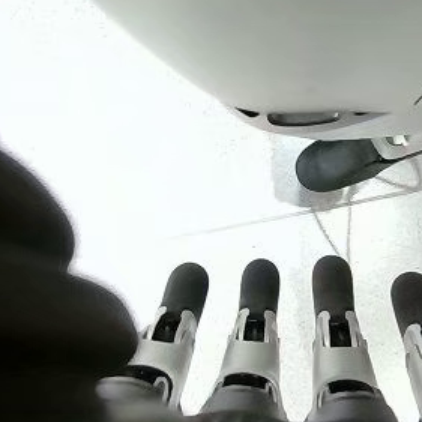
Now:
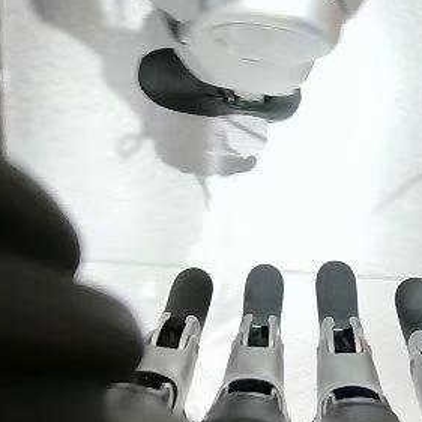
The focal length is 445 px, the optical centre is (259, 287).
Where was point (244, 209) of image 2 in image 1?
[135, 205]
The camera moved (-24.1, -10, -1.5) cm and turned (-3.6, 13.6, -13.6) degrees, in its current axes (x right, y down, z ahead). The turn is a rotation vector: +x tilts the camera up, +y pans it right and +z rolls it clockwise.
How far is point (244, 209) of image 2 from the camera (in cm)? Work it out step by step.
Match in image 1: (135, 205)
Lens distortion: small
With the camera's turn undone = (135, 205) rotated by (3.6, -13.6, 13.6) degrees = (39, 123)
Disparity in x = 39 - 244 = -205 px
Pixels from centre = 39 - 259 = -220 px
Depth = (focal length * move right - pixels from centre * move ahead) / disparity = (445 * (-24.1) - (-220) * (-1.5)) / (-205) = (-10724.5 - 330) / (-205) = -11054.5 / (-205) = 53.9 cm
